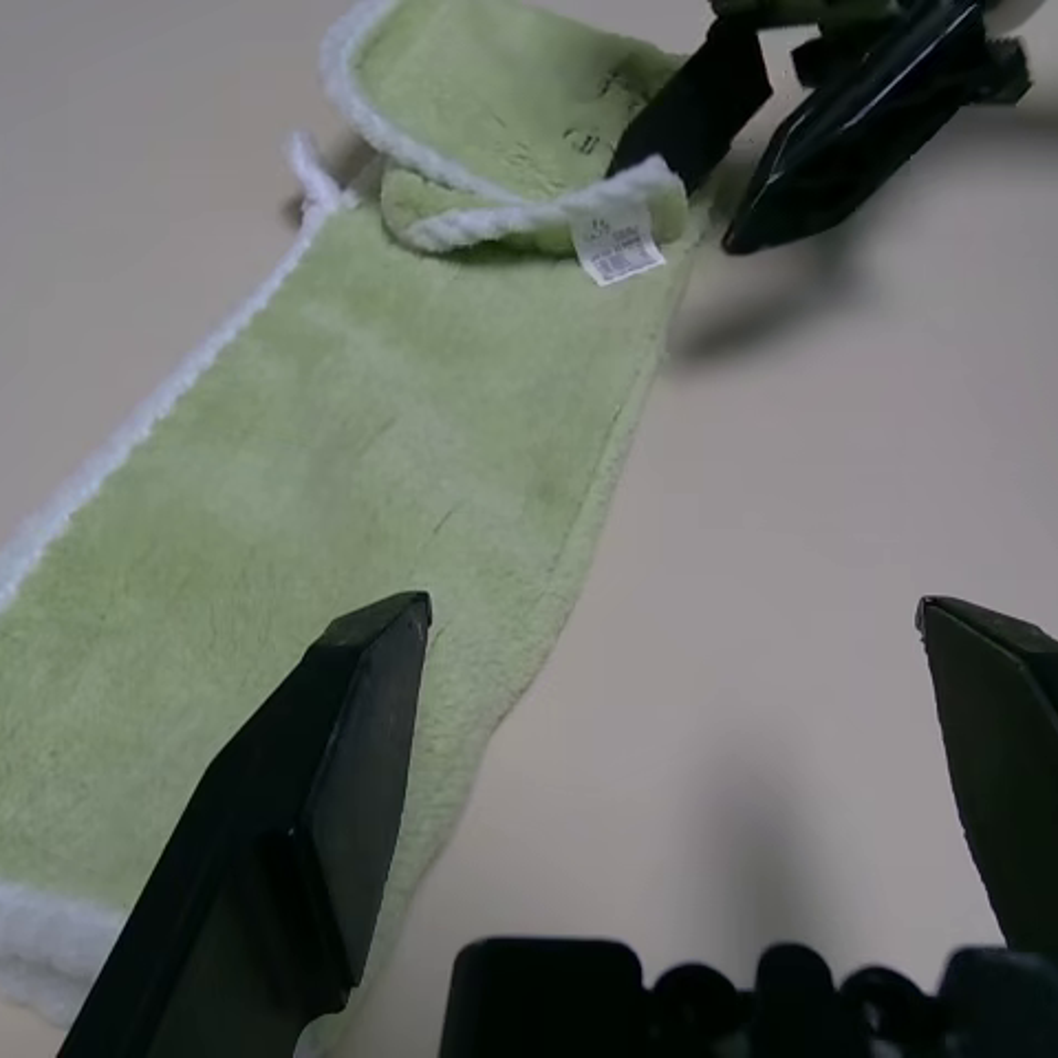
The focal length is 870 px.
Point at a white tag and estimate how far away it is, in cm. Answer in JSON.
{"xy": [620, 254], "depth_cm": 28.6}
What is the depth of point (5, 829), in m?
0.17
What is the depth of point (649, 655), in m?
0.20
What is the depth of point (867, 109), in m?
0.23
